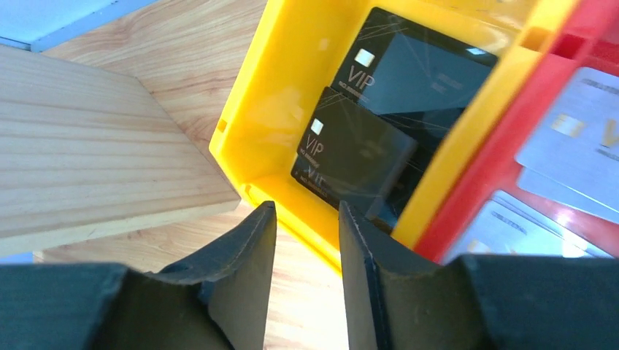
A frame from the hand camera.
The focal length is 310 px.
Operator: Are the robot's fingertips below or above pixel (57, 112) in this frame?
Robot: Below.
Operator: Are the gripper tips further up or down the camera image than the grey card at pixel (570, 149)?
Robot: Down.
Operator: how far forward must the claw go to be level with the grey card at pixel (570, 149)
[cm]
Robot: ~2.8 centimetres.
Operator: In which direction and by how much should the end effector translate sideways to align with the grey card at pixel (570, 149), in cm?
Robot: 13.9 centimetres to the right.
